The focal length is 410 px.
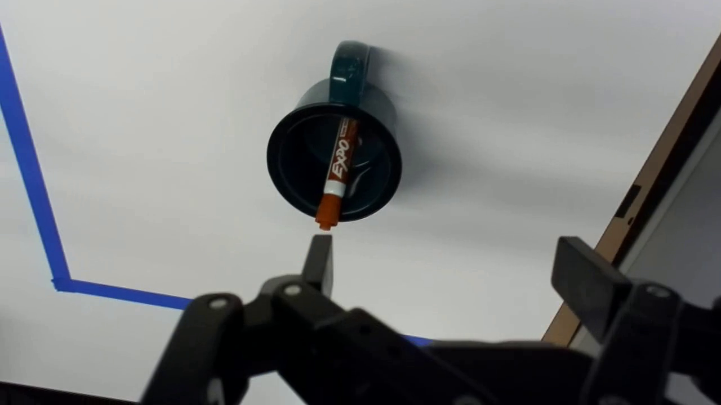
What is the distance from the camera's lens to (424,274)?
1.609 feet

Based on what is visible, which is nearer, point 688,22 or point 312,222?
point 688,22

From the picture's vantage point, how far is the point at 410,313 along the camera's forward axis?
1.729 feet

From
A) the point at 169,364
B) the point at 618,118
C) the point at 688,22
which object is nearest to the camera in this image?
the point at 169,364

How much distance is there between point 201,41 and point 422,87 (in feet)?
0.66

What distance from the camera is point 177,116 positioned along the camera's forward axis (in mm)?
406

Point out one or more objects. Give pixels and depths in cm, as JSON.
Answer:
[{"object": "Expo marker", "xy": [341, 154], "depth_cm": 33.8}]

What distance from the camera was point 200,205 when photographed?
46.0 cm

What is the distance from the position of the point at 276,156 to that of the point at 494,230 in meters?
0.26

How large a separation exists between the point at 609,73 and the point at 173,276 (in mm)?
521

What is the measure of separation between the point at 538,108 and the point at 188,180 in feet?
1.17

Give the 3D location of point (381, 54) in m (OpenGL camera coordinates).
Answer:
(0.017, 0.131, -0.360)

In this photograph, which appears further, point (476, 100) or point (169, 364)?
point (476, 100)

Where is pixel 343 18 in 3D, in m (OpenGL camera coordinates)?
(-0.015, 0.156, -0.347)

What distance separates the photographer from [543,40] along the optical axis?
345 mm

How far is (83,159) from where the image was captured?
1.442 ft

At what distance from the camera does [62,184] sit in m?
0.46

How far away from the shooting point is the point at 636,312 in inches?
3.92
